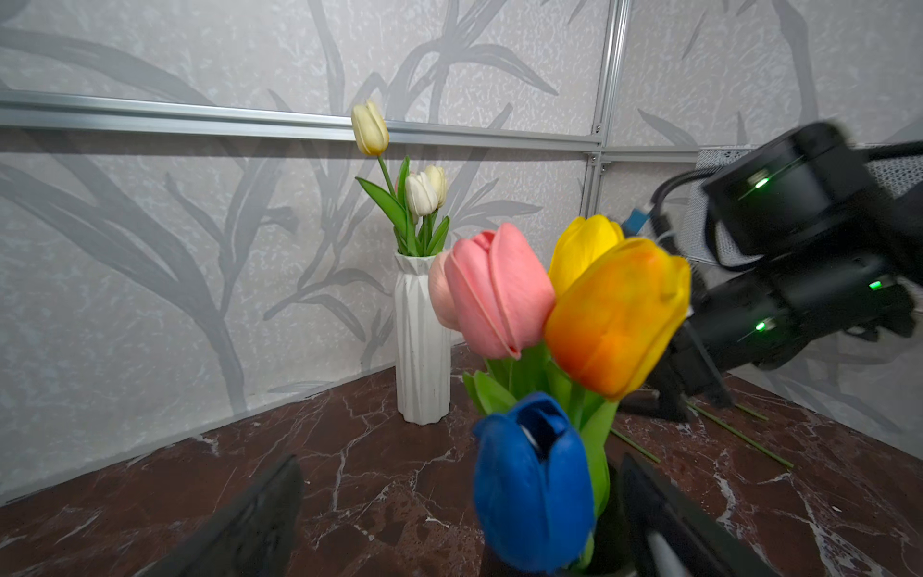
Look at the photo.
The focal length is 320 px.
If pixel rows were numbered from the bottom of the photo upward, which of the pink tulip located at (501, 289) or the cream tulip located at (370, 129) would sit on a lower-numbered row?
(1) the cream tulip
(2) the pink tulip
(2) the pink tulip
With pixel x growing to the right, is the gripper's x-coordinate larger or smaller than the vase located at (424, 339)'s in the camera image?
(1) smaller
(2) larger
(2) larger
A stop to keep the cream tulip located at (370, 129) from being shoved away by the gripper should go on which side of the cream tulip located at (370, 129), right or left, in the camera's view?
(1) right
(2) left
(2) left
